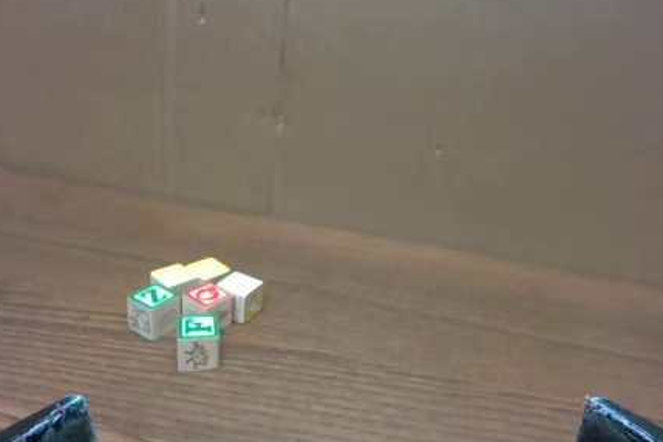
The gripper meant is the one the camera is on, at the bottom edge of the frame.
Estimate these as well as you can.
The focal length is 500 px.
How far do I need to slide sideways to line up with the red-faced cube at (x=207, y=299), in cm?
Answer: left: 10.3 centimetres
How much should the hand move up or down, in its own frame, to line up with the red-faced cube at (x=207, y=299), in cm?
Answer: down: 14.2 centimetres
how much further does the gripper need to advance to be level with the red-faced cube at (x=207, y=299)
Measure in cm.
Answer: 27.9 centimetres
